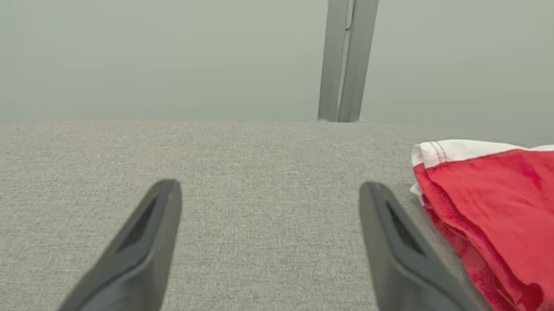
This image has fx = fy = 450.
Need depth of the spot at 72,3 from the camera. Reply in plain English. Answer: The estimated depth of the spot at 72,3 from the camera is 70 cm.
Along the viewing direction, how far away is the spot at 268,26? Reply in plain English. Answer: The range from the camera to the spot at 268,26 is 73 cm.
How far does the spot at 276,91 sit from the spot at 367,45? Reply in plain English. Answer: The actual distance between the spot at 367,45 and the spot at 276,91 is close to 17 cm.
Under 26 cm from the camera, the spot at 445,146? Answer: No.
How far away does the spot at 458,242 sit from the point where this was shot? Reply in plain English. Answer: The spot at 458,242 is at a depth of 28 cm.
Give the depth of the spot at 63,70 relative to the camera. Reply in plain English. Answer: The camera sees the spot at 63,70 at a depth of 75 cm.
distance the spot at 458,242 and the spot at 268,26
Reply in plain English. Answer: A straight line from the spot at 458,242 to the spot at 268,26 would be 54 cm long.
